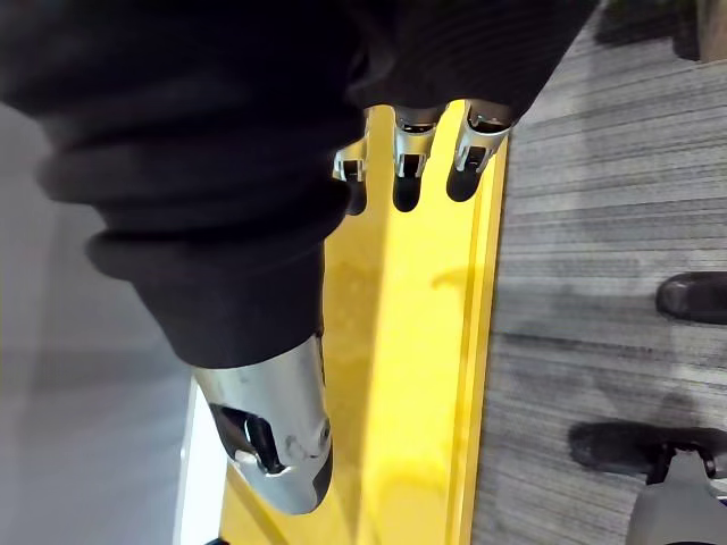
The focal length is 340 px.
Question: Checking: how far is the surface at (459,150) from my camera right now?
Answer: 6.0 inches

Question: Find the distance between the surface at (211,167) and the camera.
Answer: 1.8 inches

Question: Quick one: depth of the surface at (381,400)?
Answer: 18.9 inches

